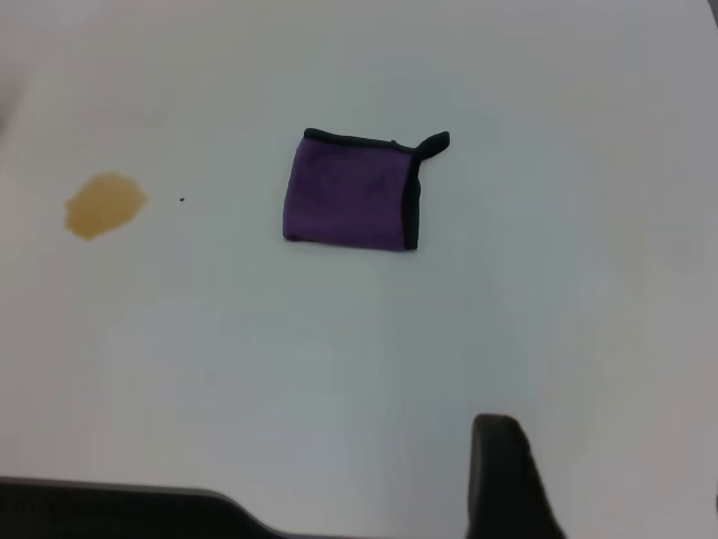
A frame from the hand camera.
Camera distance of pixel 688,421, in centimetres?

About 49.3cm.

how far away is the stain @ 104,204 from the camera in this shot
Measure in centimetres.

About 59.3cm.

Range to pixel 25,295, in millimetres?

About 546mm.

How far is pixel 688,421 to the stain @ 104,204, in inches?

19.4in

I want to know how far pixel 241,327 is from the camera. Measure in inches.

I'd estimate 20.9in.

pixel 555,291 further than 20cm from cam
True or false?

true

